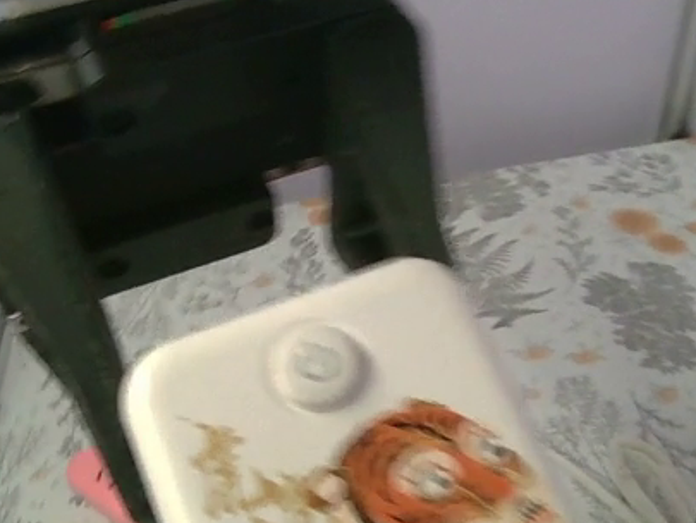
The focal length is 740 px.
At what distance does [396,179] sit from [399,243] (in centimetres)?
1.2

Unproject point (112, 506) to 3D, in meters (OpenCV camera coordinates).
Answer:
(-0.145, 0.150, 0.442)

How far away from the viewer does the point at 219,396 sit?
0.10 meters

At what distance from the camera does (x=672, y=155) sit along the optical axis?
0.76 meters

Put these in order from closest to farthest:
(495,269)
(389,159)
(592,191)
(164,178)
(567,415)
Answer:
(389,159)
(164,178)
(567,415)
(495,269)
(592,191)

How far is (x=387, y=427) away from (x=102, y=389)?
5.2 cm

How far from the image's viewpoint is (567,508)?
0.10 m

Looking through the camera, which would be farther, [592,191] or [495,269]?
[592,191]

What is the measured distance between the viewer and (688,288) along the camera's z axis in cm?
59.3

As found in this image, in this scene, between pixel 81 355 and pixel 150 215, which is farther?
pixel 150 215

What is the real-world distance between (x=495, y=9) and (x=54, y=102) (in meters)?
0.64

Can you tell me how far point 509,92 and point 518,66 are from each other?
28mm

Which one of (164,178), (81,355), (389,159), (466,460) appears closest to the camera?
(466,460)

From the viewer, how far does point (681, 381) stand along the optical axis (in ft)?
1.70

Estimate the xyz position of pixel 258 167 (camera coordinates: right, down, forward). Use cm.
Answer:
(-2.2, -2.3, 18.7)

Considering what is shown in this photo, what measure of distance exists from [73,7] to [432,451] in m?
0.12

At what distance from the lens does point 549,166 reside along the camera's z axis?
2.489 feet

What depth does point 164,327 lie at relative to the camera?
606mm

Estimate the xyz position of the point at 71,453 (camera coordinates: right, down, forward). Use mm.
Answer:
(-195, 135, 509)

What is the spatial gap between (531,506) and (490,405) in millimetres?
15

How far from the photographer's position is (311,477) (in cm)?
10.1

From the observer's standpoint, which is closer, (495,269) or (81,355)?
(81,355)

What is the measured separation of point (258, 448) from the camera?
0.10 metres
